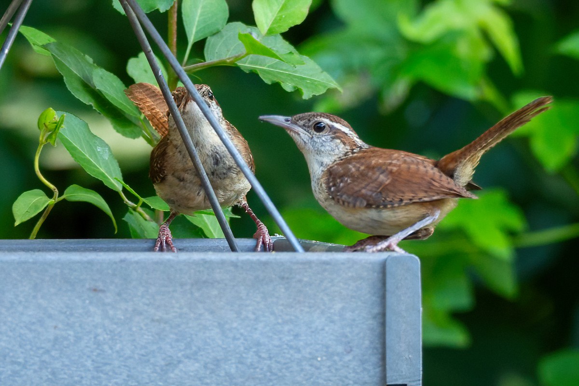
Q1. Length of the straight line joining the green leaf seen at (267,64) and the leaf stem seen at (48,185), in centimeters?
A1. 10.7 cm

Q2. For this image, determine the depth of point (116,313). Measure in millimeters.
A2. 344 mm

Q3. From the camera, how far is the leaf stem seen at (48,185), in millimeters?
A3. 445 mm

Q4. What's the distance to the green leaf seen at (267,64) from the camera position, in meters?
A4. 0.446 m

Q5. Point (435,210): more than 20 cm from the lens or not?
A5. Yes

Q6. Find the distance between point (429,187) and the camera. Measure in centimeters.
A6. 42.5 cm

